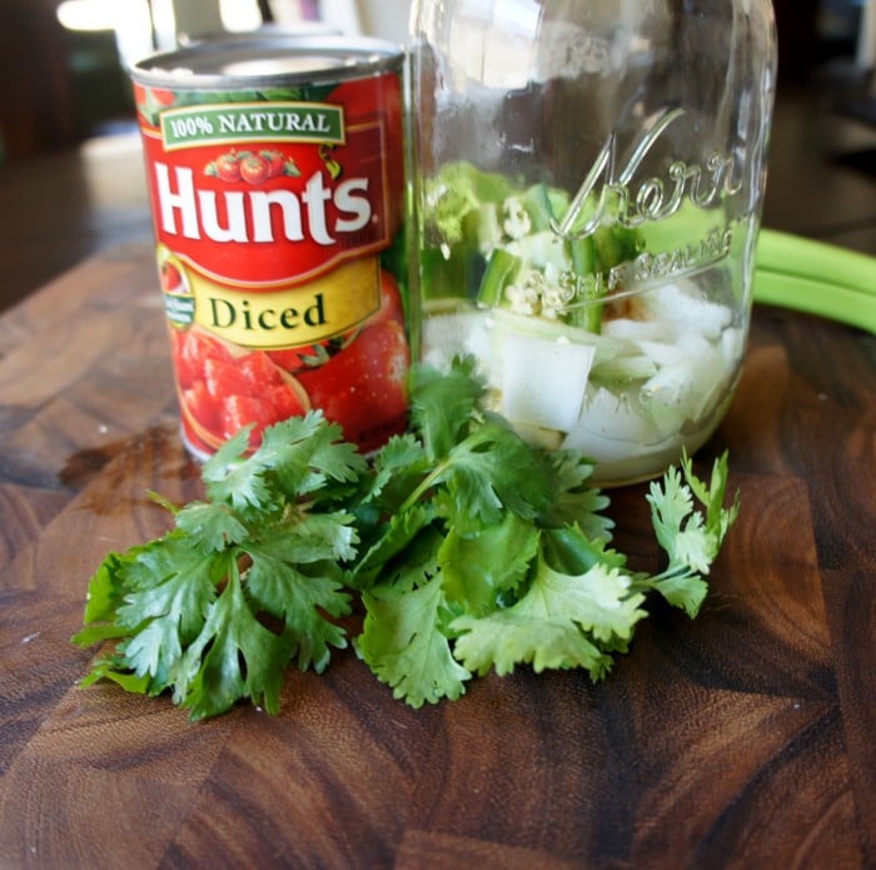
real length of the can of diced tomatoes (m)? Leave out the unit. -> 0.103
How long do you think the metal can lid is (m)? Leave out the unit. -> 0.079
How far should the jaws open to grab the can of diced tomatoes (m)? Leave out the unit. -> 0.067
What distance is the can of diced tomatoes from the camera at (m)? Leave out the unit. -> 0.426
